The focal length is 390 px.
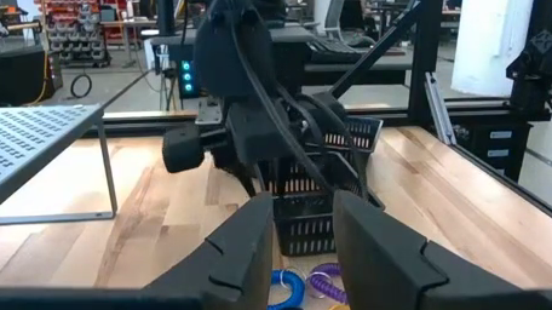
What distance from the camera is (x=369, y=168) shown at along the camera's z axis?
59.8 cm

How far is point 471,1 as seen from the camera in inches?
140.92

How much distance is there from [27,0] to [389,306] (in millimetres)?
5051

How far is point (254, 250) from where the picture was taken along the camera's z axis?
0.07 m

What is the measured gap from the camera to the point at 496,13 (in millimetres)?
3496

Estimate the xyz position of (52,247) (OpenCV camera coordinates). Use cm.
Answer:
(-23.8, 9.8, 41.5)

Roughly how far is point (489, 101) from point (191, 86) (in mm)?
782

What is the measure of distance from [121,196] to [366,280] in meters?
0.49

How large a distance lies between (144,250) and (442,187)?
38.9cm

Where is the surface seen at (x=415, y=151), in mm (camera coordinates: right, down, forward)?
(234, -6, 661)

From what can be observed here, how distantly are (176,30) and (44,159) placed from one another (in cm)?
94.8

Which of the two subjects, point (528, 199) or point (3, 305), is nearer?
point (3, 305)

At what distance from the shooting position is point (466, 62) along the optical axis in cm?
375.6

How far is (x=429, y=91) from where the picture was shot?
0.75m

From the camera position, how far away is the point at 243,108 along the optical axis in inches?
12.76

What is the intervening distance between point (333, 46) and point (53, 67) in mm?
4249

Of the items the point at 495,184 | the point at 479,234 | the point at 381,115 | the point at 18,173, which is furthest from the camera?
the point at 381,115

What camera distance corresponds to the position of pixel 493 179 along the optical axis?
0.56 metres

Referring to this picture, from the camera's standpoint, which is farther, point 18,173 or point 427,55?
point 427,55

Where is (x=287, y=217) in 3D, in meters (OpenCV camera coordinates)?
(0.011, 0.060, 0.384)

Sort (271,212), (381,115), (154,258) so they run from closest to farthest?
1. (271,212)
2. (154,258)
3. (381,115)

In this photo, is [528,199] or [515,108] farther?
[515,108]

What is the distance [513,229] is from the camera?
1.433 feet
